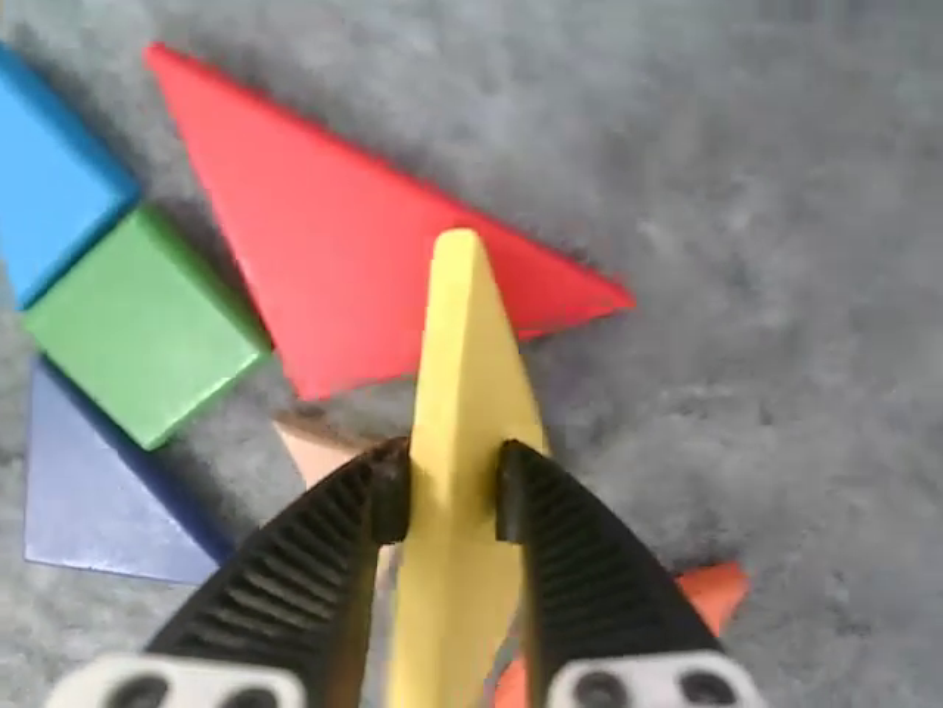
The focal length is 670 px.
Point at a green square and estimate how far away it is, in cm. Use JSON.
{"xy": [139, 323], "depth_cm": 12.5}
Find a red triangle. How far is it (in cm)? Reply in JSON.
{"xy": [332, 232], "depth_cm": 11.7}
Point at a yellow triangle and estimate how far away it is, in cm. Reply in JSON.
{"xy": [460, 575], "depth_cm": 11.9}
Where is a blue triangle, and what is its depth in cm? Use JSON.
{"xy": [106, 512], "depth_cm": 13.9}
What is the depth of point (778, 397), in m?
0.134
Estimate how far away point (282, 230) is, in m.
0.117
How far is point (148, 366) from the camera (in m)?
0.128
